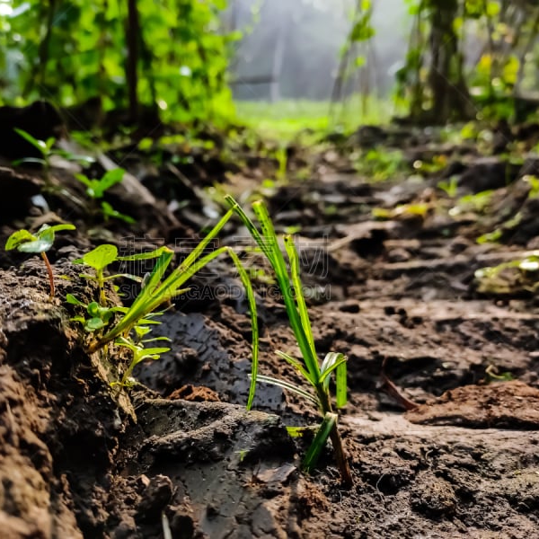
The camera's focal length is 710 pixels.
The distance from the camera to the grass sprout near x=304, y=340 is 0.30 m.
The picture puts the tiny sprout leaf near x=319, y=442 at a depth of 0.29 m.
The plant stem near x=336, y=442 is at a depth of 0.29 m.
